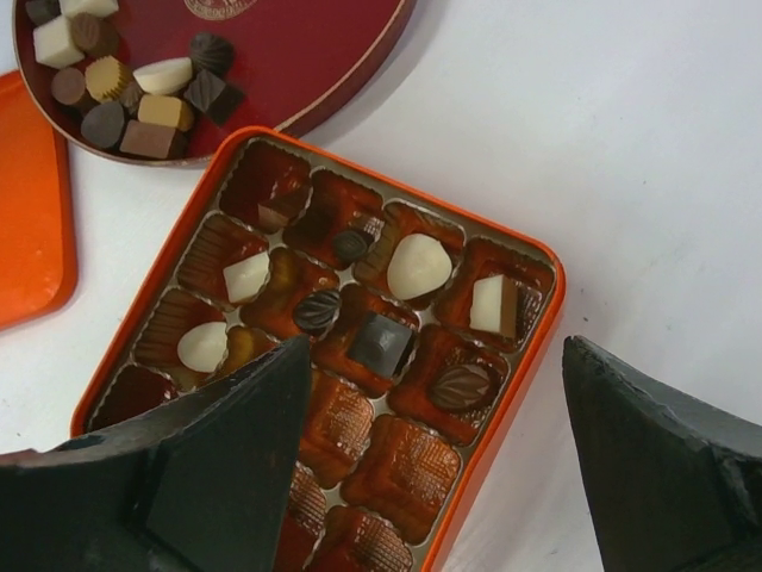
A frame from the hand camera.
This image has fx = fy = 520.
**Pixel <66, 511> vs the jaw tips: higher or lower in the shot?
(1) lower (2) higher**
(1) lower

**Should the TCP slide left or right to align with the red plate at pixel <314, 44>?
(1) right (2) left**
(2) left

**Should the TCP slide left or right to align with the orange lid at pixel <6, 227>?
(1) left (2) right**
(1) left

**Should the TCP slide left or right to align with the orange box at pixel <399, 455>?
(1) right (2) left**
(2) left

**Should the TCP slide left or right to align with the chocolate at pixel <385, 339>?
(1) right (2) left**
(2) left

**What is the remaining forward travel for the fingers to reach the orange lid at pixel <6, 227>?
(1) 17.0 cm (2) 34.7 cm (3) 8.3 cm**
(1) 17.0 cm

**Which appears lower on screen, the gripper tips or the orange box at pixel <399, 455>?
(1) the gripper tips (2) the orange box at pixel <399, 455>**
(2) the orange box at pixel <399, 455>

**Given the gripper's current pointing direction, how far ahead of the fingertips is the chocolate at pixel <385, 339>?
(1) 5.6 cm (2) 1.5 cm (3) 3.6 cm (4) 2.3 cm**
(1) 5.6 cm

